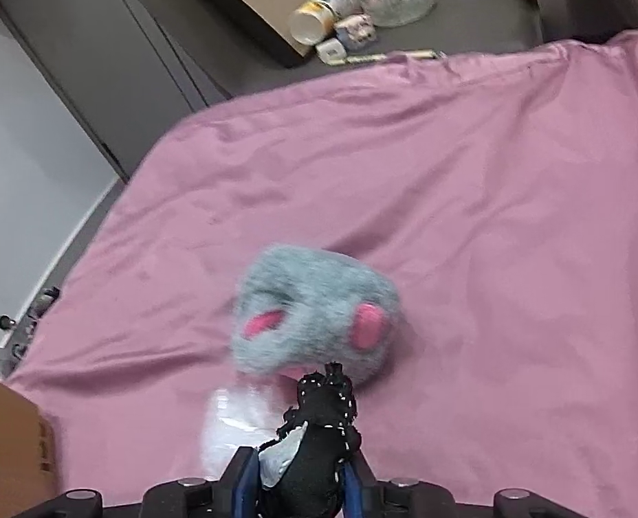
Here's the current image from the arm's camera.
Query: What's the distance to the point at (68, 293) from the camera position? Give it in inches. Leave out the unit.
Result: 20.0
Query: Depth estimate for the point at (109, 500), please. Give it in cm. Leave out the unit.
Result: 30.9
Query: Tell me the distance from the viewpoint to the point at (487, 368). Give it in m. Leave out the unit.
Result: 0.258
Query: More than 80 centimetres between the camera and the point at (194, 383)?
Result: No
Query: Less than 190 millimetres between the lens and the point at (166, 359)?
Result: No
